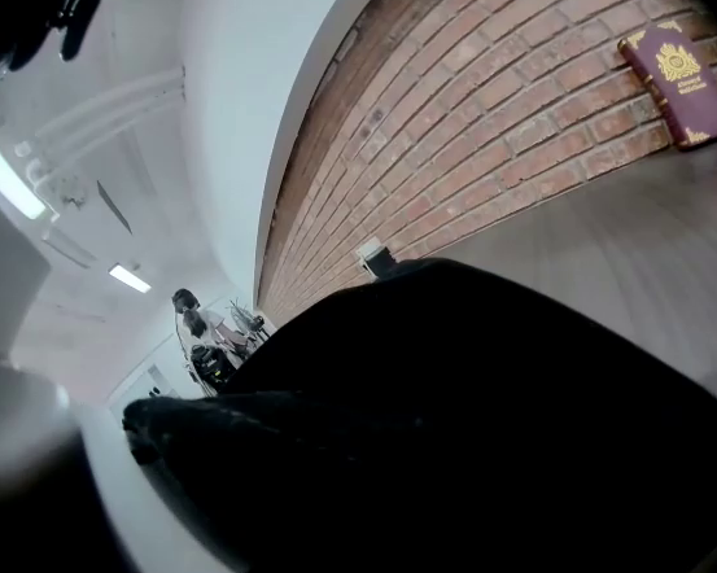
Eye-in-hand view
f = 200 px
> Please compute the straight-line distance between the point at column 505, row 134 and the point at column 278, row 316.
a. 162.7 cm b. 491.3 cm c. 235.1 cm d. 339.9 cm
d. 339.9 cm
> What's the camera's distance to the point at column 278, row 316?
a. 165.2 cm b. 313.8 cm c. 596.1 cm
b. 313.8 cm
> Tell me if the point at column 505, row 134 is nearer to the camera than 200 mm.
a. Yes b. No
b. No
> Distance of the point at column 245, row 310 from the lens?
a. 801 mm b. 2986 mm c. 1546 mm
b. 2986 mm
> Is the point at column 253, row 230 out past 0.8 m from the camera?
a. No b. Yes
b. Yes
